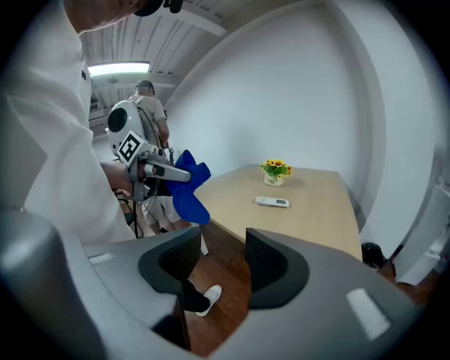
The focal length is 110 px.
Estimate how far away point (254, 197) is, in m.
0.57
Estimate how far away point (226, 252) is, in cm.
90.5
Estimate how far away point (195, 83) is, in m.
1.57
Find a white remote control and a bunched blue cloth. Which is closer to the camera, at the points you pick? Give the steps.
White remote control: at (272, 202), depth ≈ 45.7 cm
Bunched blue cloth: at (190, 185), depth ≈ 22.7 cm
Compare the depths: 22.7 < 45.7
Answer: bunched blue cloth
